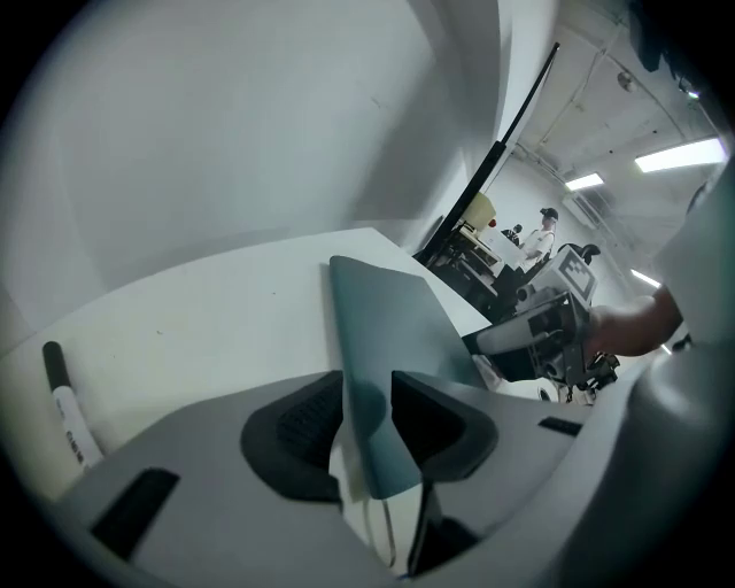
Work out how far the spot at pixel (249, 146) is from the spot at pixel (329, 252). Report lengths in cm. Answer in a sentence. The straight-line distance between the spot at pixel (249, 146) and the spot at pixel (329, 252) is 24.7 cm.
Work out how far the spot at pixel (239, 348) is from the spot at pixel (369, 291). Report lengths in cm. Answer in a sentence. The straight-line distance between the spot at pixel (239, 348) and the spot at pixel (369, 291) is 11.9 cm.
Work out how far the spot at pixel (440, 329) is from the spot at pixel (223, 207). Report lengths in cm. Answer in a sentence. The straight-line distance between the spot at pixel (440, 329) and the spot at pixel (223, 207) is 40.9 cm.
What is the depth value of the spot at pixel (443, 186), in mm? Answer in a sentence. The spot at pixel (443, 186) appears at a camera distance of 1239 mm.
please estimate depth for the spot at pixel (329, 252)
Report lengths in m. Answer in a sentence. The spot at pixel (329, 252) lies at roughly 0.243 m from the camera.
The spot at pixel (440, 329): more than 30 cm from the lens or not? no
